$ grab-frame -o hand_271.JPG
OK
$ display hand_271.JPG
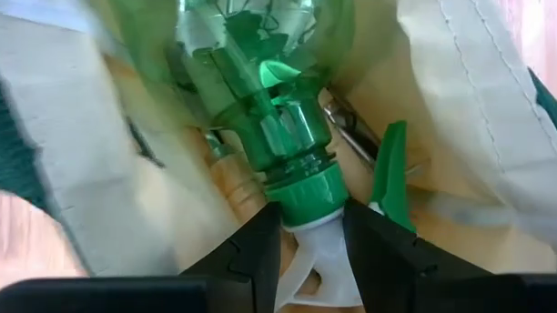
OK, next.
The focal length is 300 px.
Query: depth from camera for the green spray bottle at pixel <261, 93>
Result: about 0.100 m
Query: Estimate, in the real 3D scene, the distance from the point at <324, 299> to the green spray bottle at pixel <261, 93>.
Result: about 0.074 m
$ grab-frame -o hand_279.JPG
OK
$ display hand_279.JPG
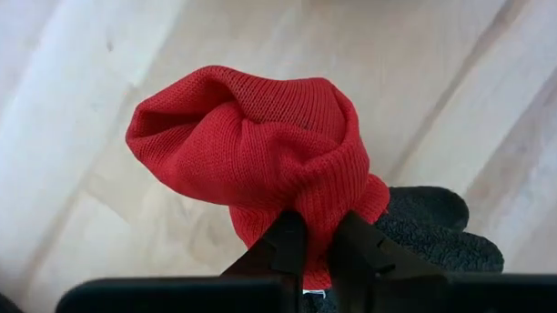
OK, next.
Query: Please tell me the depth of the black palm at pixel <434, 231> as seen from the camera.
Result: about 0.099 m
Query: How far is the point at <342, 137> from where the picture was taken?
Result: about 0.090 m
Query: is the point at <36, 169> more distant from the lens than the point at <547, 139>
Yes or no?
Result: yes
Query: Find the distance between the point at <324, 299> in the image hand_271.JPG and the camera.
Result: about 0.101 m
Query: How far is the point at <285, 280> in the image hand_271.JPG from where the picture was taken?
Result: about 0.099 m
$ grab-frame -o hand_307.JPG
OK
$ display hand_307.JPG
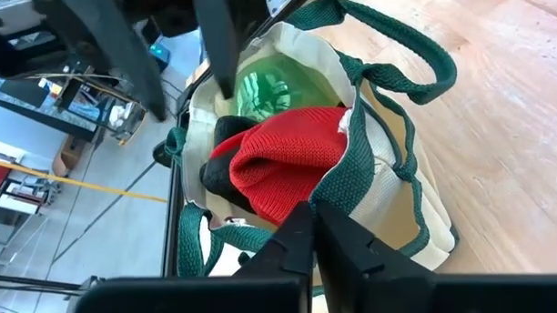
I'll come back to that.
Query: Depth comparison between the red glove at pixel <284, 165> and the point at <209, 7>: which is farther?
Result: the red glove at pixel <284, 165>
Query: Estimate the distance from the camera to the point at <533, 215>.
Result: about 0.178 m
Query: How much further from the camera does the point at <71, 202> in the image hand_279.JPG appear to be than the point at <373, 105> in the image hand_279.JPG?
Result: about 0.041 m
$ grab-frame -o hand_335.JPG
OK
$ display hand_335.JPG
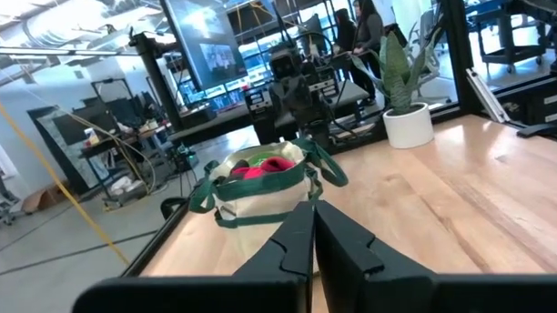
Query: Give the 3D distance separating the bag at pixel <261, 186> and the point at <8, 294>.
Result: about 3.660 m
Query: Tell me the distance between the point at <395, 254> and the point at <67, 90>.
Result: about 6.253 m
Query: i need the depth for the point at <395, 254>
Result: about 0.065 m
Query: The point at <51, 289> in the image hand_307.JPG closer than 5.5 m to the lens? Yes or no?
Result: yes
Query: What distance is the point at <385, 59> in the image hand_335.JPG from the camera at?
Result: about 0.585 m
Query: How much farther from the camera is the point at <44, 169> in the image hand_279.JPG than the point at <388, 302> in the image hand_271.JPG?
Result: 0.172 m
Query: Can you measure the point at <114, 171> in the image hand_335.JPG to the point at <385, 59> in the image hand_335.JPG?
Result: about 4.992 m
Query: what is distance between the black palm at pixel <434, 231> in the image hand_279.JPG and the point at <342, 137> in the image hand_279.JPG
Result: about 0.047 m
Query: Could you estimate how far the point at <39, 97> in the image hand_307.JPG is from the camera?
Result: about 3.741 m
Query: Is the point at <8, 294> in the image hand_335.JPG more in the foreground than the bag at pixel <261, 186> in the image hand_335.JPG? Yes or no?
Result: no
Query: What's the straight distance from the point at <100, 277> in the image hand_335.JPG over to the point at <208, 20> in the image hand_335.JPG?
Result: about 2.280 m
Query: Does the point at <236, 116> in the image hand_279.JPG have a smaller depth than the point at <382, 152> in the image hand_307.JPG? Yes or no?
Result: yes
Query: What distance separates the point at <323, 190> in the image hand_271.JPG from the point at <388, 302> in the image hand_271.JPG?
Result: about 0.041 m
